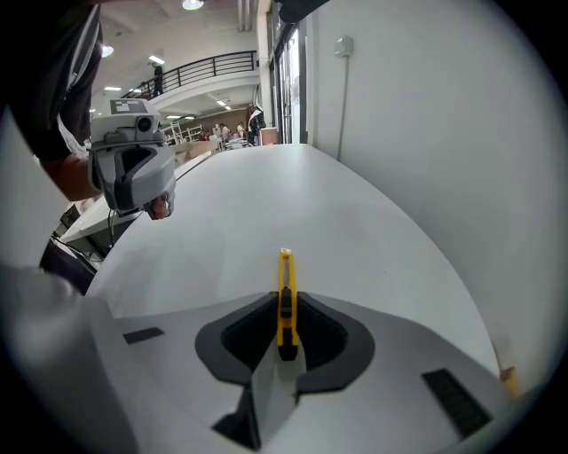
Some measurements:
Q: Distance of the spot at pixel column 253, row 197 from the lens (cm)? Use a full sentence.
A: The depth of the spot at pixel column 253, row 197 is 27.5 centimeters.
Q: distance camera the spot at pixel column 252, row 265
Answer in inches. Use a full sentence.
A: The z-distance from the camera to the spot at pixel column 252, row 265 is 5.9 inches.
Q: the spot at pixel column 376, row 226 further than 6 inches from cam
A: yep
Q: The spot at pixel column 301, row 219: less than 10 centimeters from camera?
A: nope
